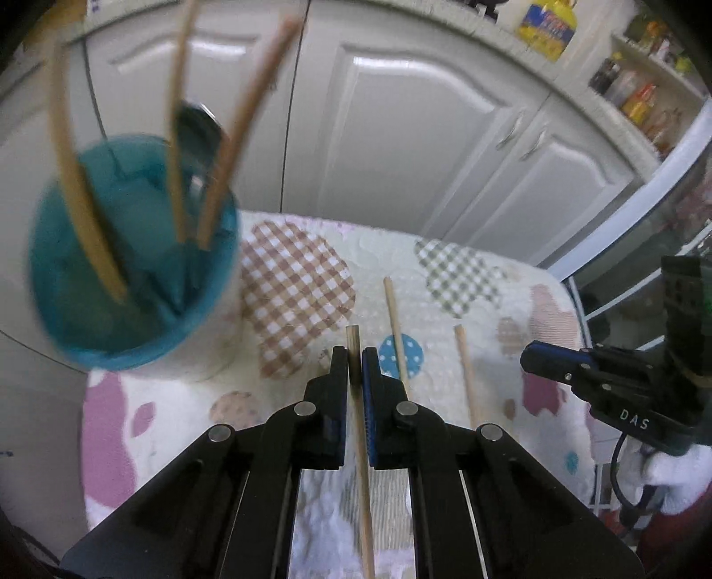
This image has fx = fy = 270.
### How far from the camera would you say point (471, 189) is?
571 millimeters.

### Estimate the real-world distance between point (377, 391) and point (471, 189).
615 millimeters.

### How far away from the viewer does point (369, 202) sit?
630 millimeters.

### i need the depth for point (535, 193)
553 millimeters.

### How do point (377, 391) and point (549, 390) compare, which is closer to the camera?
Point (377, 391).

